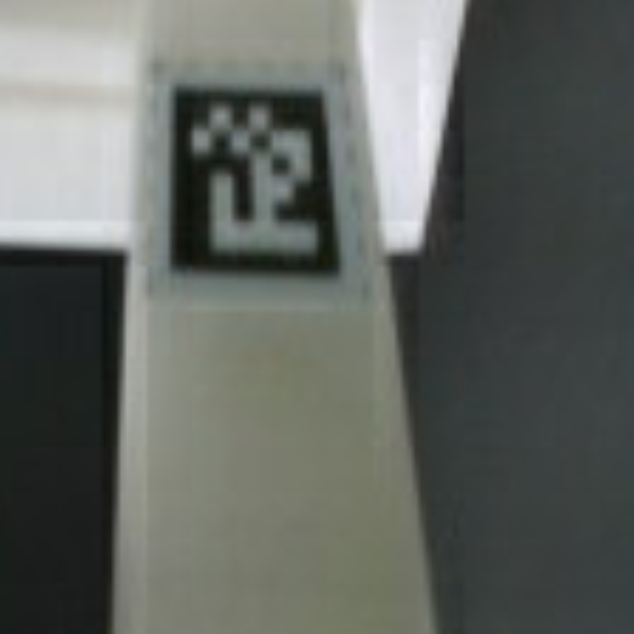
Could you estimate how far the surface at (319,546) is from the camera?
8.7 centimeters
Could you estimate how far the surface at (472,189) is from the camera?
23.7 centimeters
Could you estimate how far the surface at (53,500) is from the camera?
26.1 centimeters
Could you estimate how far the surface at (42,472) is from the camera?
25.6 centimeters
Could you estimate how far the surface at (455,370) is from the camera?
26.1 centimeters
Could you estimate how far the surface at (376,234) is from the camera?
10.7 centimeters
